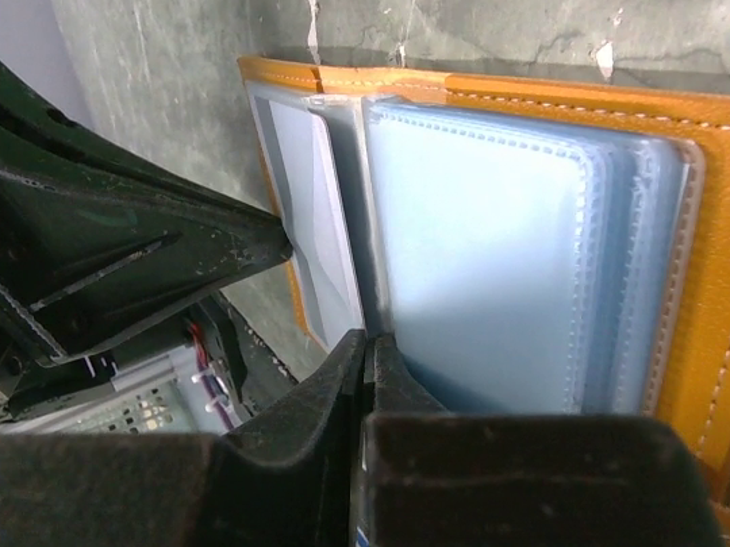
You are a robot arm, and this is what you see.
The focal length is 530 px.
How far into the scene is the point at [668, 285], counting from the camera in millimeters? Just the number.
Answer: 71
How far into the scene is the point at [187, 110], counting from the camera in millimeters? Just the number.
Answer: 255
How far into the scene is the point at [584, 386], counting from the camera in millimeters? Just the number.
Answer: 83
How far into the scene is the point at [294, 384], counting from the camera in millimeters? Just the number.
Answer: 263
